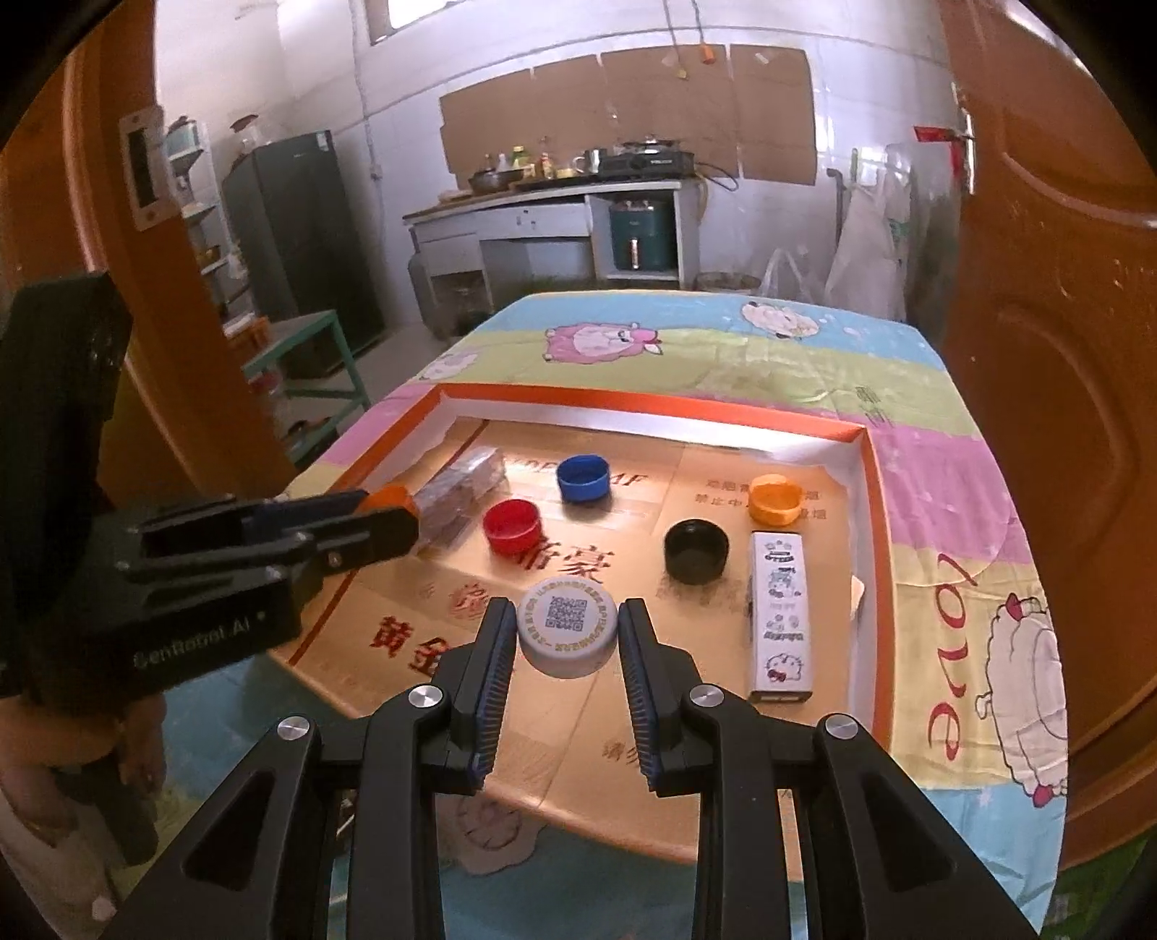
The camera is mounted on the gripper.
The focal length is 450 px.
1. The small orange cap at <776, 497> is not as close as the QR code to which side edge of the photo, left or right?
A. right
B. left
B
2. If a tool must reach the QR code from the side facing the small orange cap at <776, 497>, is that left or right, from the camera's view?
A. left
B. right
B
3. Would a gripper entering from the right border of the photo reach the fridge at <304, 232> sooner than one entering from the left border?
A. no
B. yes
A
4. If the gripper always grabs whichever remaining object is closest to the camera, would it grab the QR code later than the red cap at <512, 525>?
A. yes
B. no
B
